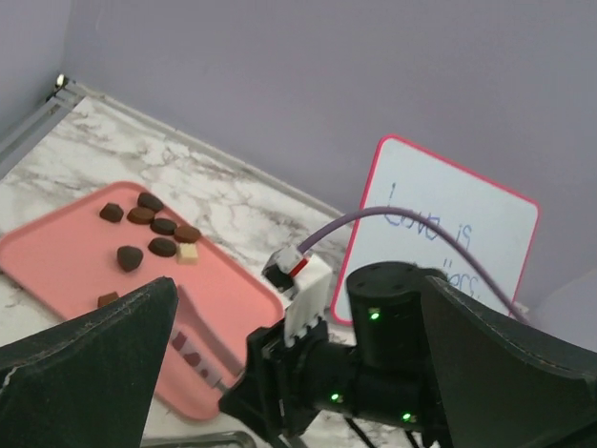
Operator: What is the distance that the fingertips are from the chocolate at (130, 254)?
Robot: approximately 0.417 meters
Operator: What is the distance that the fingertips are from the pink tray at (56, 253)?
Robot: approximately 0.440 meters
